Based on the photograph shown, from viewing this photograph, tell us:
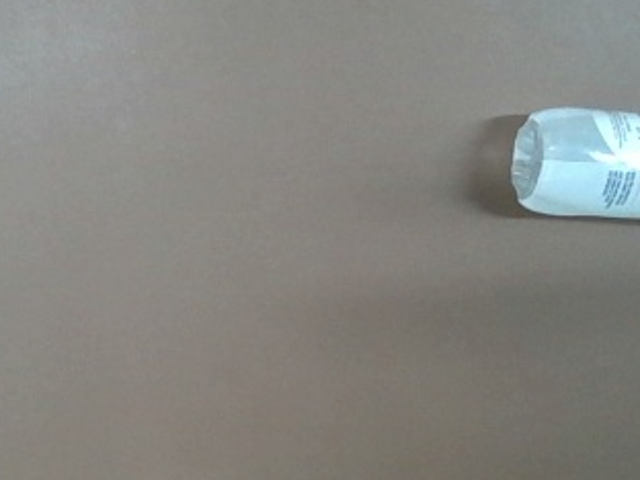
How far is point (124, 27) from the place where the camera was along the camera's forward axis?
22.66 inches

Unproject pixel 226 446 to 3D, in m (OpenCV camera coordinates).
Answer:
(-0.076, 0.167, 0.639)

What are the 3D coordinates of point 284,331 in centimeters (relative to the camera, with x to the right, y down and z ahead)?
(-2.9, 7.2, 62.7)

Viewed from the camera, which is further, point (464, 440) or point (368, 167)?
point (464, 440)

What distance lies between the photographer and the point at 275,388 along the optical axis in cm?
63.5

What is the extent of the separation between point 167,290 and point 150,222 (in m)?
0.06

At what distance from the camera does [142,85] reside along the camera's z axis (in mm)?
584

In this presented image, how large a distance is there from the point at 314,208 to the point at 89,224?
174mm

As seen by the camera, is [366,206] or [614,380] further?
[614,380]

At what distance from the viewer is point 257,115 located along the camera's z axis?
59.7 centimetres

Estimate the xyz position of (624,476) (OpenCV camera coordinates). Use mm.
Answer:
(242, 191, 675)

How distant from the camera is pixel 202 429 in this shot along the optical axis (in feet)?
2.08

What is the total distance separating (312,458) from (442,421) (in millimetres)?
107

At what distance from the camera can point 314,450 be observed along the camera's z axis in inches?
25.46

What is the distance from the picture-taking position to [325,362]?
63.5 centimetres

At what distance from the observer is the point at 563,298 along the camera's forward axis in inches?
25.36

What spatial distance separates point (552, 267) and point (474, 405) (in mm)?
124

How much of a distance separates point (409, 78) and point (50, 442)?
40.3cm

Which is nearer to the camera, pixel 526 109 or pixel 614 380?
pixel 526 109

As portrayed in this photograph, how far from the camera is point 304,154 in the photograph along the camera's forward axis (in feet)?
1.99

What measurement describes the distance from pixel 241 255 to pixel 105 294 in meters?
0.11
